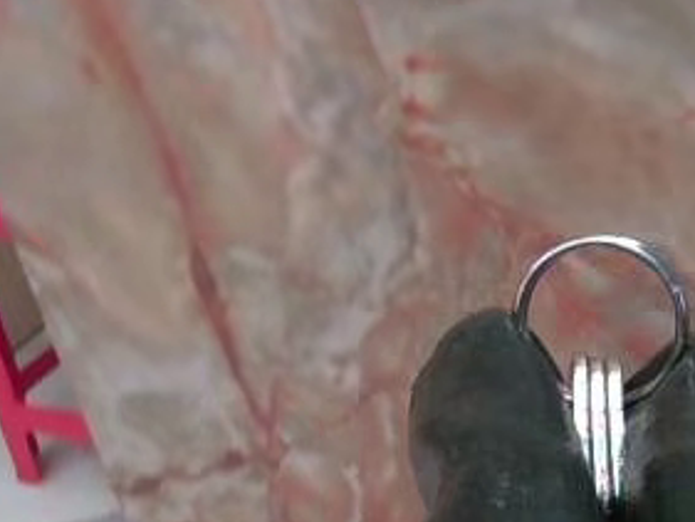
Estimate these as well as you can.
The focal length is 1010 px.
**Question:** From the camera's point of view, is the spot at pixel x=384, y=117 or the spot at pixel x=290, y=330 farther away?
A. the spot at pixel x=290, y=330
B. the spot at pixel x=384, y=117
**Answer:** A. the spot at pixel x=290, y=330

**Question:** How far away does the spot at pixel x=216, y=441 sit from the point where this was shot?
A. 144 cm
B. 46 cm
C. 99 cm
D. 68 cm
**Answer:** D. 68 cm

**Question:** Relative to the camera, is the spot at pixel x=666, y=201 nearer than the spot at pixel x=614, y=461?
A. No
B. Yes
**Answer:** A. No

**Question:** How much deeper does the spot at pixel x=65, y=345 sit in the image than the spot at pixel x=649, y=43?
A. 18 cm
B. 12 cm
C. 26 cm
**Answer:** C. 26 cm

